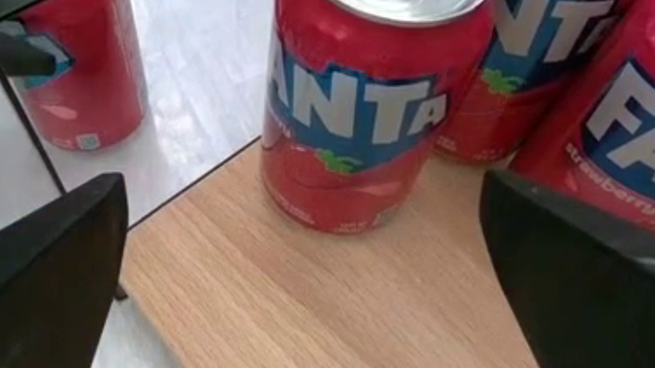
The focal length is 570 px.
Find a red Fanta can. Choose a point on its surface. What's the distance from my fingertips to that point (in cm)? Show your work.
Where the fingertips would meet: at (302, 211), depth ≈ 10.9 cm
Red Fanta can: at (381, 33), depth ≈ 14.9 cm
Forward = object depth − fingertip depth = 14.9 − 10.9 = 4.0 cm
Right of the fingertips ≈ 2.5 cm
Down from the fingertips ≈ -4.0 cm
Distance = √(forward² + right² + down²) = √(4.0² + 2.5² + (-4.0)²) = 6.2 cm
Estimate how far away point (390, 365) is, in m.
0.210
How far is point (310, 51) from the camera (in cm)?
16.0
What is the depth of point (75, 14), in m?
0.223
